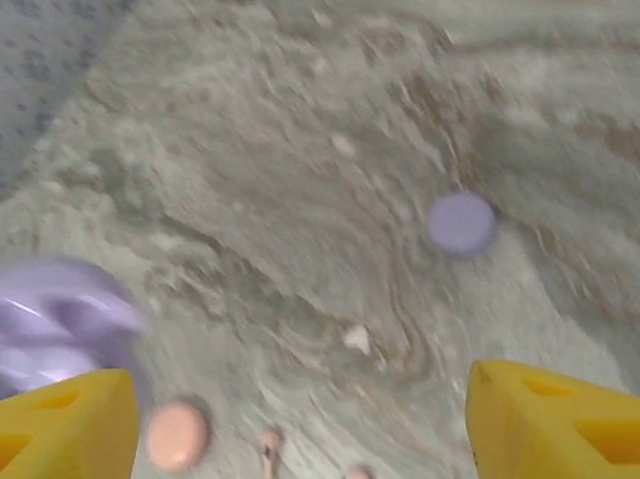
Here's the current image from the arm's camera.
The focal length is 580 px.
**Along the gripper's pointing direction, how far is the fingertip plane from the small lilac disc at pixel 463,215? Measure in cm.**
30.0 cm

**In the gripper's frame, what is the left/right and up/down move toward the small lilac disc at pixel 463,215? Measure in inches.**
Right: 4.8 in, down: 5.5 in

